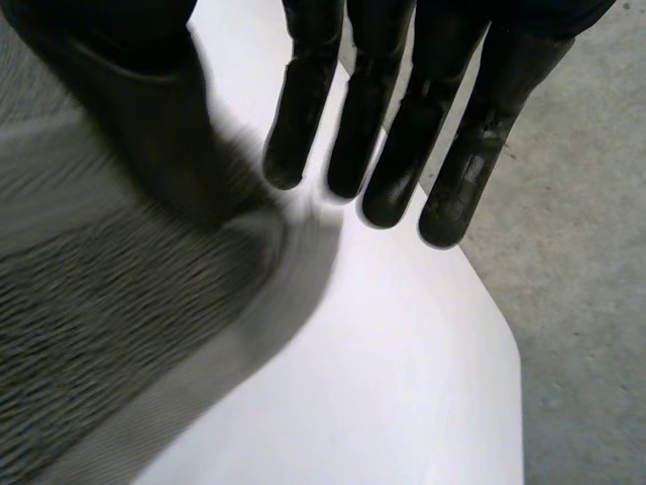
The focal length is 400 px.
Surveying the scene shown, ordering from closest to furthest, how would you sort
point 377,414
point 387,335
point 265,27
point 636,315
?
point 377,414 < point 387,335 < point 265,27 < point 636,315

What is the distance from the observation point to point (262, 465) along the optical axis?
160 mm

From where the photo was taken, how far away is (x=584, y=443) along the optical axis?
0.552 metres

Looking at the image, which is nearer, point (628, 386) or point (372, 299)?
point (372, 299)

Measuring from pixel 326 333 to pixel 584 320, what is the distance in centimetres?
43.1

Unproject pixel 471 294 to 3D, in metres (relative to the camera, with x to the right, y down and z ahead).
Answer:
(0.180, 0.066, 0.470)

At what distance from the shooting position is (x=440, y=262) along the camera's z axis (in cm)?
43.7

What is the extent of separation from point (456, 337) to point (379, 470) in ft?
0.623

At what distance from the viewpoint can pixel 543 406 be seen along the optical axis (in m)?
0.559

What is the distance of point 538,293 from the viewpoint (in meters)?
0.510

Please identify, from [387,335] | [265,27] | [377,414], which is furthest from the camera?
[265,27]

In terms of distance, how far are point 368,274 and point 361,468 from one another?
13.2 cm

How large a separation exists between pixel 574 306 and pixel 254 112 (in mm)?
458

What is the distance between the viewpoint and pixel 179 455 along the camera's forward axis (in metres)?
0.138

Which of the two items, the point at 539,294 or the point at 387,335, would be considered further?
the point at 539,294

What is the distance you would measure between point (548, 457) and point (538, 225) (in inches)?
14.25

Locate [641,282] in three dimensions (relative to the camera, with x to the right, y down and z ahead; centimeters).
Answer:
(37.3, 5.0, 45.6)

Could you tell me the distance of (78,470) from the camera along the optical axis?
11.5 cm

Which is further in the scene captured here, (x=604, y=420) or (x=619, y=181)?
(x=604, y=420)

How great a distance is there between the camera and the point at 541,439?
0.579m

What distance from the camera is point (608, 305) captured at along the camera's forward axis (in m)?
0.480

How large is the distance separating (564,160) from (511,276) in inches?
6.19

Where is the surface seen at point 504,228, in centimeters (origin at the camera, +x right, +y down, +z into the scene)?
(23.3, -1.3, 50.1)
